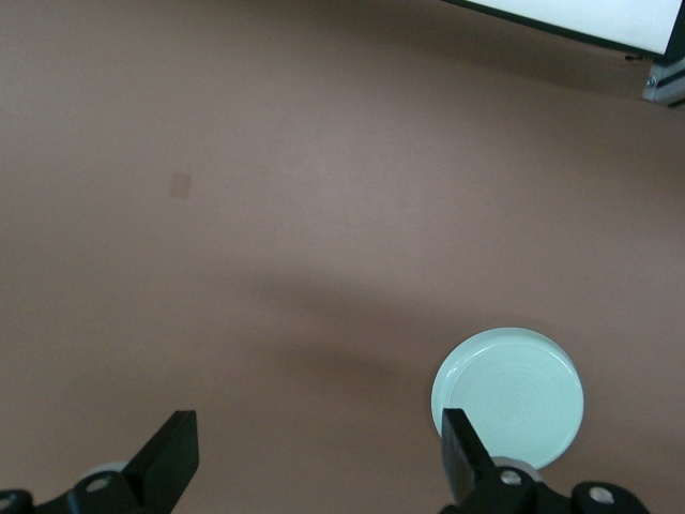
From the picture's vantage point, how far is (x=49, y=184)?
49.2cm

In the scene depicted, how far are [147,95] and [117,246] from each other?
18.1 centimetres

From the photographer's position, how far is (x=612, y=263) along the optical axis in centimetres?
47.9

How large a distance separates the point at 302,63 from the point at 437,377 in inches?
15.68

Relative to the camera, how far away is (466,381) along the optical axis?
1.566 feet

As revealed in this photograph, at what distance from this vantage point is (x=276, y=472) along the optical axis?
0.515 metres

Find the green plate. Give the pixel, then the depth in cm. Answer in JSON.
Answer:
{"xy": [508, 396], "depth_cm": 47.1}

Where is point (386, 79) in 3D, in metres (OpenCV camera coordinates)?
(0.047, -0.206, 0.469)

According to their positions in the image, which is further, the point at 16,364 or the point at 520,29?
the point at 16,364

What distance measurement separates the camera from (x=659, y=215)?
0.473 metres

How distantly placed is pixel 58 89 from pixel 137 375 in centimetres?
35.2

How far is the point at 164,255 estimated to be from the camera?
1.624 ft

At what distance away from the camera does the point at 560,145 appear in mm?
469

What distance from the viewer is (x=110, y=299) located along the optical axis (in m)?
0.502

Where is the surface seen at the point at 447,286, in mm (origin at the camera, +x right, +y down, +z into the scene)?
(120, 29, 489)

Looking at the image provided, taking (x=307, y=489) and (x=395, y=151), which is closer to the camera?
(x=395, y=151)

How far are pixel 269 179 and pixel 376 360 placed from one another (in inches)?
9.81
